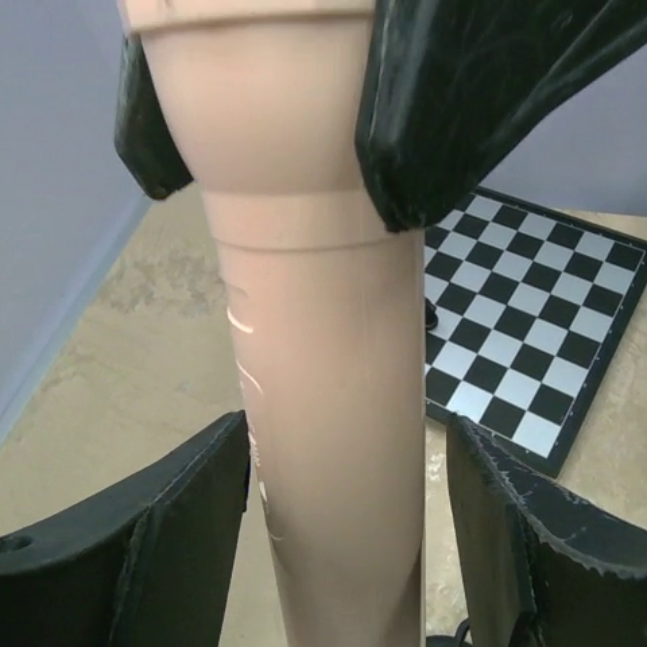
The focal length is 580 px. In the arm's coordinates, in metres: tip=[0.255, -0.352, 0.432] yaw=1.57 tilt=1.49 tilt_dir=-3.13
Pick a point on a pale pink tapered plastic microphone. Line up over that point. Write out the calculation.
Pale pink tapered plastic microphone: pixel (336, 405)
Spot straight below the gripper: (345, 423)
Error right in the image ≈ 0.008 m
Error up in the image ≈ -0.024 m (as if seen from straight overhead; perspective puts the point's pixel above the landing spot)
Image right, in the arm's axes = (cos(yaw), sin(yaw)) = (cos(1.57), sin(1.57)) = (0.001, 1.000)
Image up, in the arm's axes = (-sin(yaw), cos(yaw)) = (-1.000, 0.001)
Move = error right · image right + error up · image up = 0.008 · (0.001, 1.000) + (-0.024) · (-1.000, 0.001) = (0.024, 0.008) m
Target = tip + move = (0.255, -0.352) + (0.024, 0.008) = (0.279, -0.344) m
Distance to move = √(0.024² + 0.008²) = 0.025 m
Lined up before the move (within 0.02 m)? 0.025 ≥ 0.02, so no
